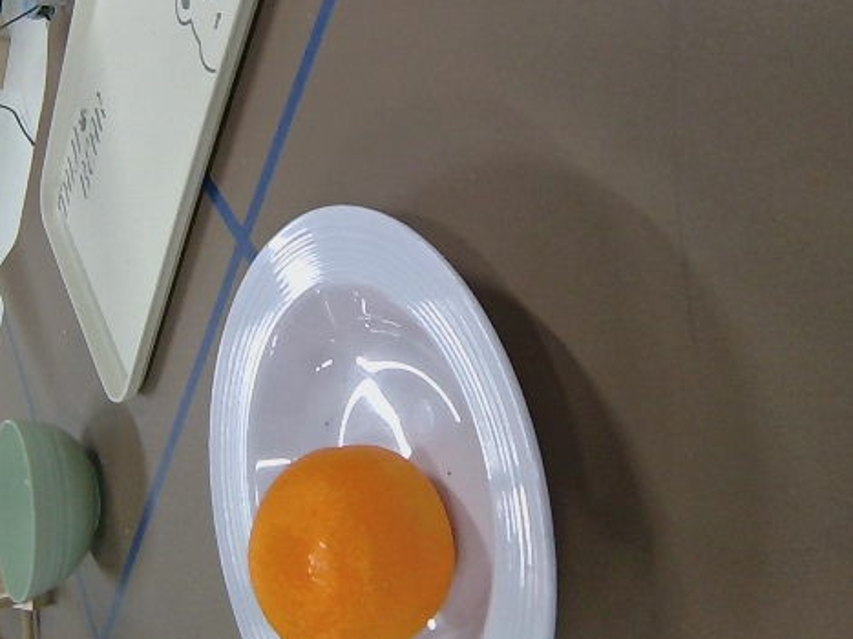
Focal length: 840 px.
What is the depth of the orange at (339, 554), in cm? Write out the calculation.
Physical size ≈ 7.0 cm
Edges: (252, 584), (448, 518)
Size in the image = √((448 - 252)² + (584 - 518)²) = 207 px
Distance = focal length · physical size / size in the image = 840 · 7.0 / 207 = 28.4 cm
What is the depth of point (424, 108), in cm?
33.4
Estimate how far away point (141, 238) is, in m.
0.572
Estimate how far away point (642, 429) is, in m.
0.252
